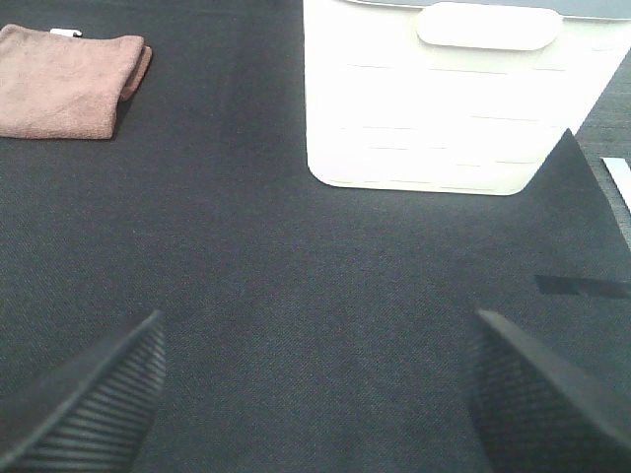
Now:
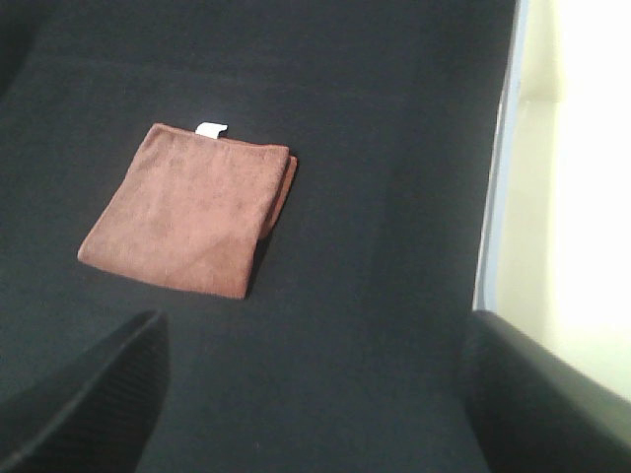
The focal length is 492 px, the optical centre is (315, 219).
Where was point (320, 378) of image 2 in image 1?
[188, 183]
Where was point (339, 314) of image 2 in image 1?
[201, 143]
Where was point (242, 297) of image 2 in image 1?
[108, 136]
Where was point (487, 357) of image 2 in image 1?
on the gripper
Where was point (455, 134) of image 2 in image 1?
[283, 34]
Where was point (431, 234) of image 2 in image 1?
[272, 90]
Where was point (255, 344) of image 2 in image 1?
[124, 169]
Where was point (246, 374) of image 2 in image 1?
[117, 189]
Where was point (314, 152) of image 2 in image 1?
[166, 46]
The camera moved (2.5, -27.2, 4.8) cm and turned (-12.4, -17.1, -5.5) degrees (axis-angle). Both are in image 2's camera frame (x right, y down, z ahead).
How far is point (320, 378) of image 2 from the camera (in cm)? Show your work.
Same point in image 1: (188, 183)
Lens distortion: small
Without the rotation = (188, 183) rotated by (12.4, 17.1, 5.5) degrees = (345, 69)
Parallax in y = 69 - 378 = -309 px
Pixels from centre = 69 - 219 = -150 px
Depth = (focal length * move down - pixels from centre * move ahead) / parallax = (492 * (-27.2) - (-150) * 4.8) / (-309) = (-13382.4 - (-720)) / (-309) = -12662.4 / (-309) = 41.0 cm
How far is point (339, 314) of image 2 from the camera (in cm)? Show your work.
Same point in image 1: (201, 143)
Lens distortion: small
Without the rotation = (201, 143) rotated by (12.4, 17.1, 5.5) degrees = (361, 27)
Parallax in y = 27 - 314 = -287 px
Pixels from centre = 27 - 219 = -192 px
Depth = (focal length * move down - pixels from centre * move ahead) / parallax = (492 * (-27.2) - (-192) * 4.8) / (-287) = (-13382.4 - (-921.6)) / (-287) = -12460.8 / (-287) = 43.4 cm
